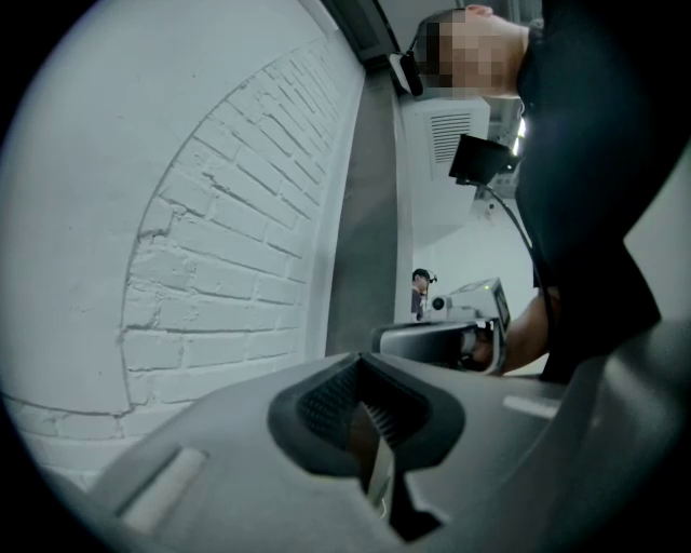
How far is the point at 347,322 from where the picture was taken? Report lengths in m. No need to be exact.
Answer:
About 0.47 m.
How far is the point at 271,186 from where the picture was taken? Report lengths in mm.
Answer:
About 318 mm.
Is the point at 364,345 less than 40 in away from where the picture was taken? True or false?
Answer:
True.
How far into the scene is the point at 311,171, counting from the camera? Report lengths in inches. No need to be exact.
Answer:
About 17 in.
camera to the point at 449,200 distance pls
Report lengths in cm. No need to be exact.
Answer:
About 252 cm.
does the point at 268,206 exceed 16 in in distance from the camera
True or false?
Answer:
False.
